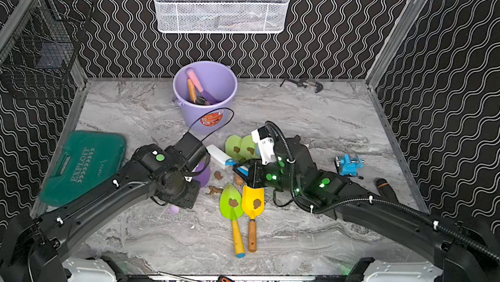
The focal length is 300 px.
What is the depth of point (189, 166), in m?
0.632
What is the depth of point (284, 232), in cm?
86.3
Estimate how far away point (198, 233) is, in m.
0.862
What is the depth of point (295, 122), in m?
1.102
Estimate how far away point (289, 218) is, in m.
0.883
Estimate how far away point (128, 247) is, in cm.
83.4
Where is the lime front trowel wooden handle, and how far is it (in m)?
(192, 90), 1.041 m
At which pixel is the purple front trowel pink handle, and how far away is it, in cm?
(209, 97), 112.8 cm
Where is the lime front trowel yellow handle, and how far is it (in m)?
(231, 203), 0.909 m
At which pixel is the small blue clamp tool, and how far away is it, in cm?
(350, 166), 94.4 cm
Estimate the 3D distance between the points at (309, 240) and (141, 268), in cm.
46.4
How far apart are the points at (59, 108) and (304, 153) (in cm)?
90.2
